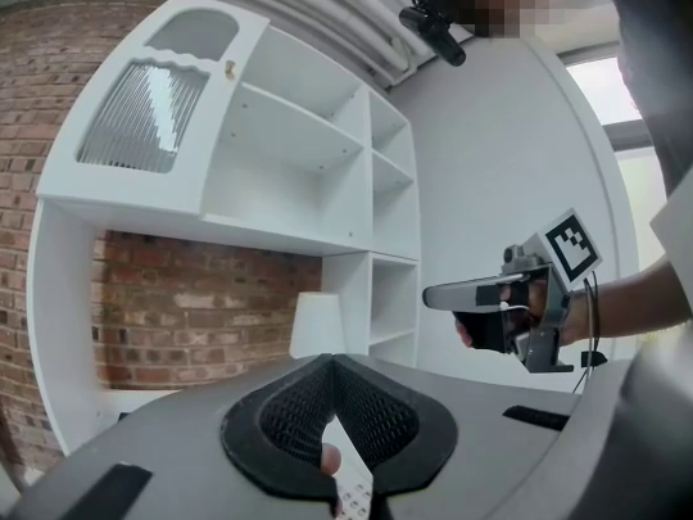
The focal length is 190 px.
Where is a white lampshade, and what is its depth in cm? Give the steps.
Position in the image: (317, 321)
Opposite edges: (294, 325), (342, 325)
Size in pixels = 342 − 294 = 48 px
Actual size ≈ 12.7 cm
Depth = focal length × actual size ÷ size in pixels = 190 × 12.7 ÷ 48 = 50.3 cm
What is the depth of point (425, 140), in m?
1.027
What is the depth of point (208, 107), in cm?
27.3
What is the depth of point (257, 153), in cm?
58.6
